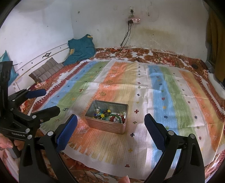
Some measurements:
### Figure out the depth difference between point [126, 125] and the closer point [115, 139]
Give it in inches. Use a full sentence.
The difference in camera distance, point [126, 125] minus point [115, 139], is 1.8 inches.

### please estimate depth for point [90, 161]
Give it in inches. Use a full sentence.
Measured from the camera, point [90, 161] is 7.4 inches away.

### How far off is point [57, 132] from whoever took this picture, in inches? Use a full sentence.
The estimated depth of point [57, 132] from the camera is 2.7 inches.

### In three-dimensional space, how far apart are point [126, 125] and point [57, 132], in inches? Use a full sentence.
The Euclidean distance from point [126, 125] to point [57, 132] measures 10.9 inches.

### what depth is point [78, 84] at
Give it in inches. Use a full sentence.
The range from the camera to point [78, 84] is 21.6 inches.

